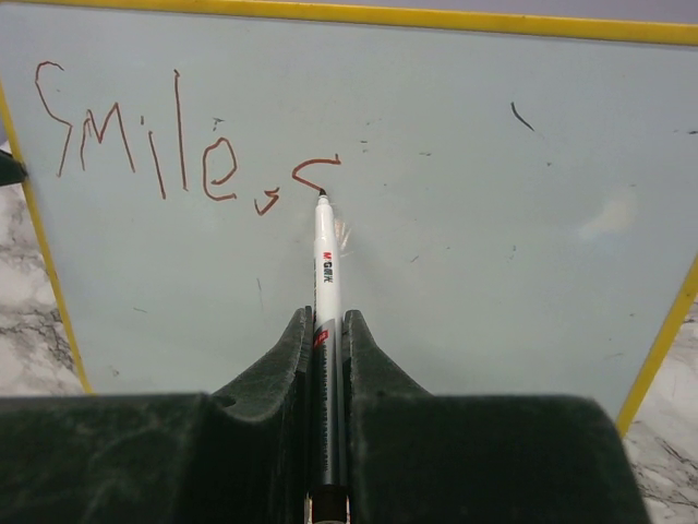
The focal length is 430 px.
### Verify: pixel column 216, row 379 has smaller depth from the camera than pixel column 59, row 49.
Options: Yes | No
No

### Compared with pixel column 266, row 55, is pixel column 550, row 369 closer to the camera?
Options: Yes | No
No

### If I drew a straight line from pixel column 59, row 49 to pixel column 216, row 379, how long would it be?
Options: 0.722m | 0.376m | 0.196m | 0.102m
0.196m

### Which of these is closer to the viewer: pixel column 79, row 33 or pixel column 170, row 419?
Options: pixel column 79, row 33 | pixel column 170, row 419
pixel column 170, row 419

